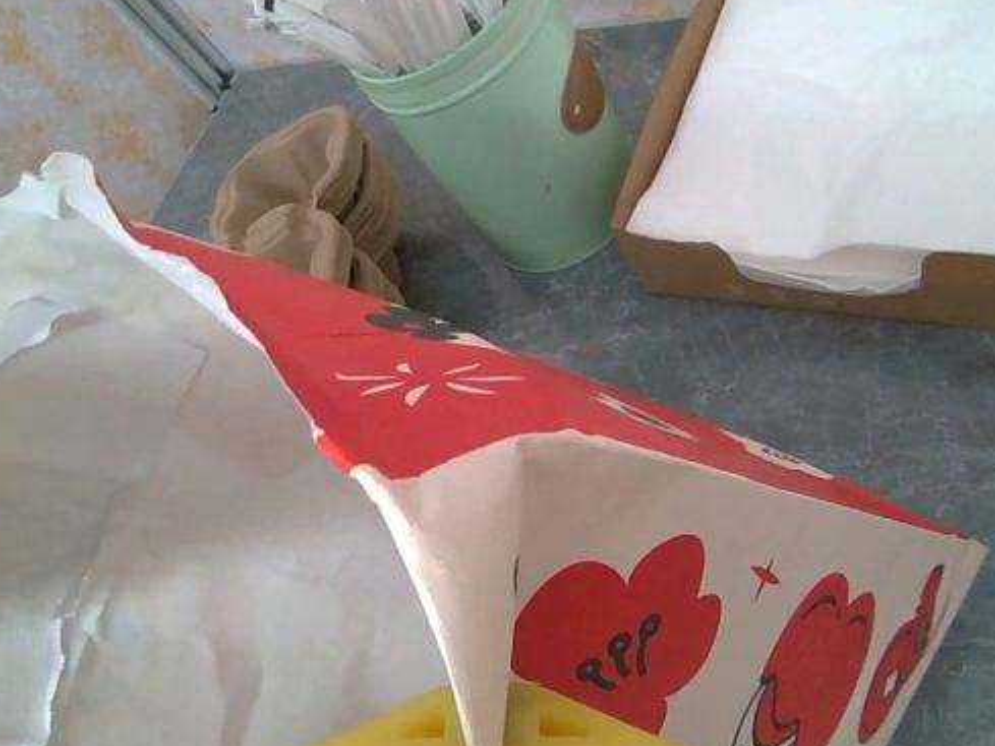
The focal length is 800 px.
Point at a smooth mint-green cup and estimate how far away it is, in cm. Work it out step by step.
Location: (513, 122)
Endpoints: (446, 186), (597, 75)
Size in pixels = sqrt((597 - 446)**2 + (186 - 75)**2) = 187 px
Real size ~ 9.7 cm
Distance = focal length * real size / size in pixels = 800 * 9.7 / 187 = 41.5 cm
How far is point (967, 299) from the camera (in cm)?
33.2
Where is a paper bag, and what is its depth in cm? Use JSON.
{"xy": [196, 604], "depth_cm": 20.1}
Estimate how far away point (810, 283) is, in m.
0.36
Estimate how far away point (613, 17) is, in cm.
56.8
